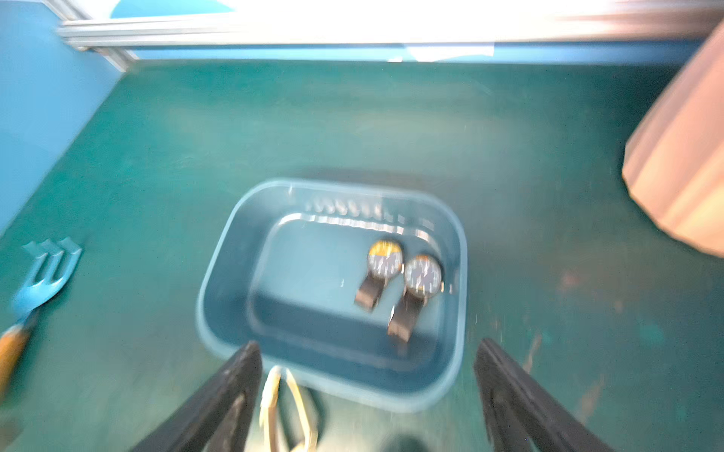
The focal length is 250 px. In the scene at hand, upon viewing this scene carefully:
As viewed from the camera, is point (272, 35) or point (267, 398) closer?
point (267, 398)

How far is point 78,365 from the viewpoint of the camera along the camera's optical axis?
31.3 centimetres

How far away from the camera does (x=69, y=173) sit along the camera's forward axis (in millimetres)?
462

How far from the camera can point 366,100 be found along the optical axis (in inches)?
15.96

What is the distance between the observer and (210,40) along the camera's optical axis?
437mm

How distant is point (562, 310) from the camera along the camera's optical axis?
249mm

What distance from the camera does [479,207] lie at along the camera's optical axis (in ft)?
0.99

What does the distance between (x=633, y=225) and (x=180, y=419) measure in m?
0.39

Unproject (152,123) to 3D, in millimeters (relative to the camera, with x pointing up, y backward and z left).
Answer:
(166, -478, 393)

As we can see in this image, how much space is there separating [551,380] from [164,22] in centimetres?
73.7

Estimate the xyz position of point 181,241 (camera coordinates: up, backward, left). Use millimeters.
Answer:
(-31, -360, 254)

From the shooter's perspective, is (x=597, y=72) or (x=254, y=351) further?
(x=597, y=72)

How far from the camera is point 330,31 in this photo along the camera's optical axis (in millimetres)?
383

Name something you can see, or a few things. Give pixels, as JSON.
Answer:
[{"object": "blue garden fork", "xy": [46, 270]}]

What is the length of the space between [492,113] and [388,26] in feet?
0.61

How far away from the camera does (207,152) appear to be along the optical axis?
0.42 meters

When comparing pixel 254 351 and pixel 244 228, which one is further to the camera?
pixel 244 228

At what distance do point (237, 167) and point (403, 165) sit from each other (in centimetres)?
25.5
